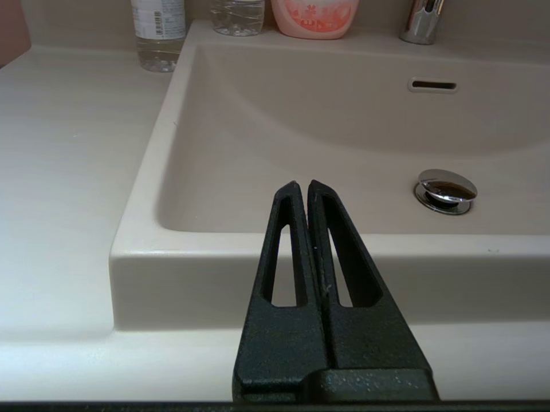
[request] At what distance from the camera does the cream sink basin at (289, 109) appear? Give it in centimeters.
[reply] around 45.1 cm
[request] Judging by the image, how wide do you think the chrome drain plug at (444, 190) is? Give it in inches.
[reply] around 2.3 in
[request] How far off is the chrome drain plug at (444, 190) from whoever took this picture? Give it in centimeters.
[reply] around 41.0 cm
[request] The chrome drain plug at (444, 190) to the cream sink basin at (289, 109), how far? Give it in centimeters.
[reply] around 20.0 cm
